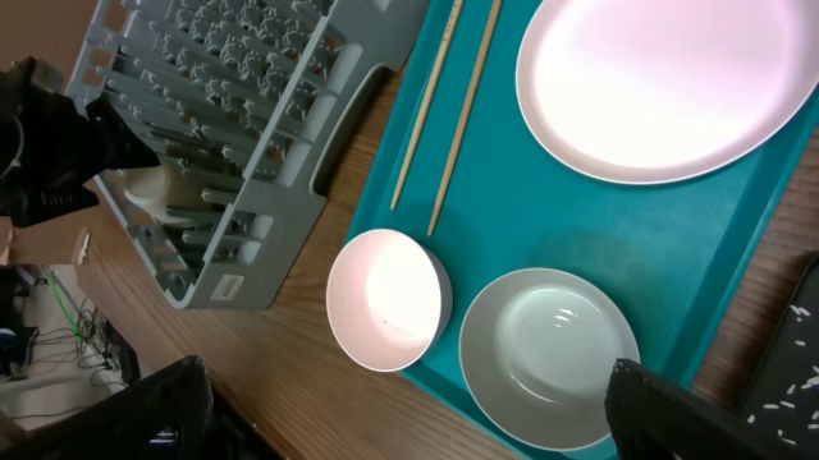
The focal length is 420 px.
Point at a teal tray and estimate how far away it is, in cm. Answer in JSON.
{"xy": [658, 242], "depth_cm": 29.1}
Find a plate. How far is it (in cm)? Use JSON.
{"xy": [663, 83], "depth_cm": 29.8}
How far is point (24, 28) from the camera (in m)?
0.627
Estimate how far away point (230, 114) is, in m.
0.549
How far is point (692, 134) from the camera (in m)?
0.285
